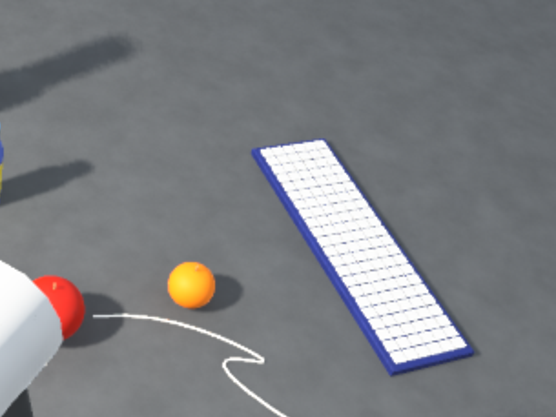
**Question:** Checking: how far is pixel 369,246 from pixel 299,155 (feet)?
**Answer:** The distance of pixel 369,246 from pixel 299,155 is about 0.7 feet.

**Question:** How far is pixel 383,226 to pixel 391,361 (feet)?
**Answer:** Pixel 383,226 and pixel 391,361 sit about 0.8 feet from each other.

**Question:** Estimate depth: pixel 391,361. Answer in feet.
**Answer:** The depth of pixel 391,361 is 4.5 feet.

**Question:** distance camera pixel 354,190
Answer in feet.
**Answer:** From the lens, pixel 354,190 is about 5.2 feet away.

